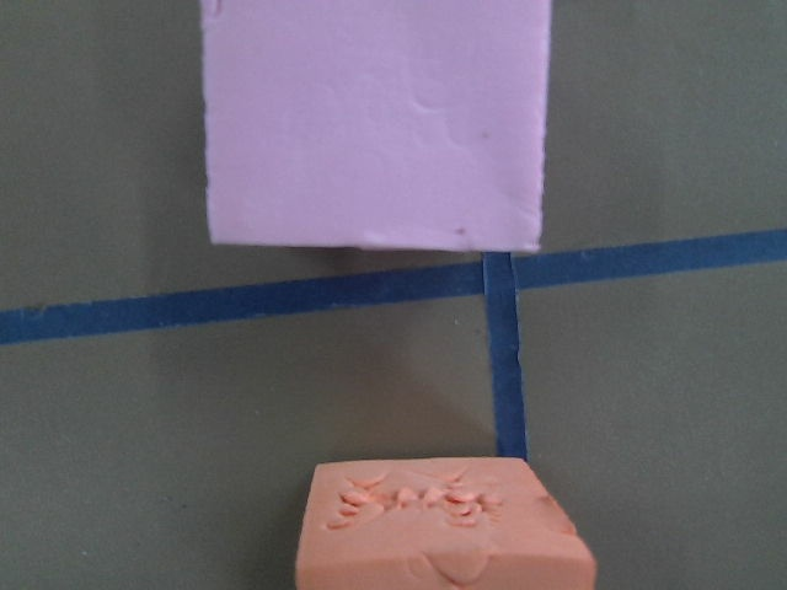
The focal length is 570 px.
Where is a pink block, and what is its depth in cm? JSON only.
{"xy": [375, 122], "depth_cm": 10.3}
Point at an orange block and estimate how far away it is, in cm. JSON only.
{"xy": [437, 530], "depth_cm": 12.4}
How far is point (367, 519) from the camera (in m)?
0.131
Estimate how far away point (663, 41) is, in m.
0.162
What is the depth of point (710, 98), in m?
0.165
